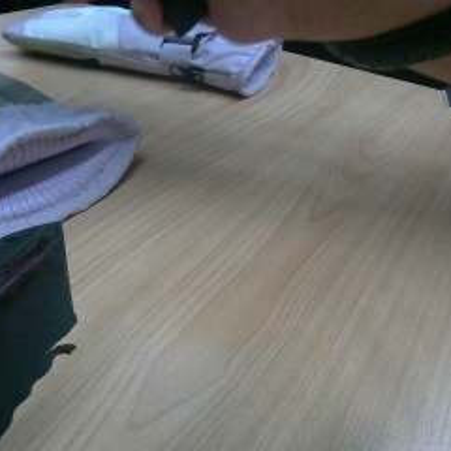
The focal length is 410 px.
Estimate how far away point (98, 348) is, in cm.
14.1
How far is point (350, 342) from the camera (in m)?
0.148
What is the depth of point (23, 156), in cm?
17.8
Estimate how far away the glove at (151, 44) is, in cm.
36.2
